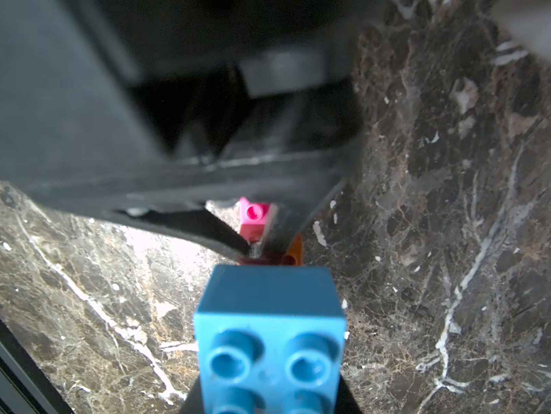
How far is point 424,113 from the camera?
5.07 inches

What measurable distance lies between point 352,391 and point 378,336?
0.06 m

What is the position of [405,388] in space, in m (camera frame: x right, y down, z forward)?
(0.117, 0.152, 0.210)

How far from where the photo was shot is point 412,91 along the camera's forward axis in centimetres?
12.5

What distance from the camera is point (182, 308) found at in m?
0.17

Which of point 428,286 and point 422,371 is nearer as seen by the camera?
point 428,286

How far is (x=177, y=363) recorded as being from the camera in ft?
0.62

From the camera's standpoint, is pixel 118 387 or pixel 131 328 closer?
pixel 131 328

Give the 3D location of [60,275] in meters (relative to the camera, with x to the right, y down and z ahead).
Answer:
(-0.151, 0.044, 0.155)

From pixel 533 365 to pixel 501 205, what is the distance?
0.16m

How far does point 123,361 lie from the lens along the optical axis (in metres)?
0.19

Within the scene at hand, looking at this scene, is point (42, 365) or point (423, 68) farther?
point (42, 365)

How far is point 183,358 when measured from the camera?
0.613 ft

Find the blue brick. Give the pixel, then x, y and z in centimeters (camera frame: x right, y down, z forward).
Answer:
(269, 323), at (-0.1, 2.2, 4.6)

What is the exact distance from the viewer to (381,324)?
0.595ft

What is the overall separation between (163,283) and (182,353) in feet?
0.22

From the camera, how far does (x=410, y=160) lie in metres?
0.14

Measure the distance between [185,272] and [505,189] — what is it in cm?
20.9
